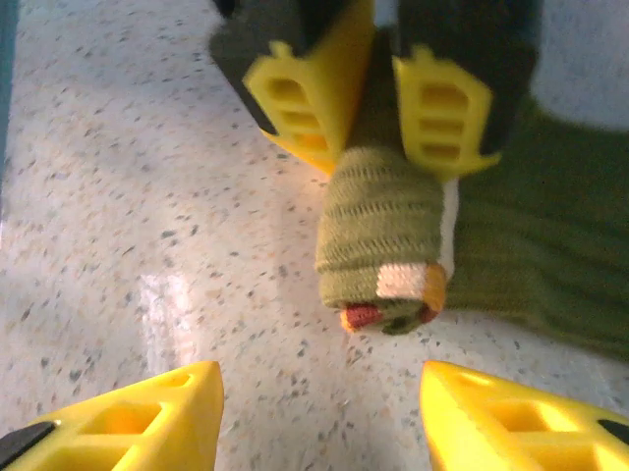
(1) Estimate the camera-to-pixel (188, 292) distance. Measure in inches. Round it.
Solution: 5
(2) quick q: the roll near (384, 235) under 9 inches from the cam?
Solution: yes
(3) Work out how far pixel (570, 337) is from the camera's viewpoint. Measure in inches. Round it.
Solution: 5
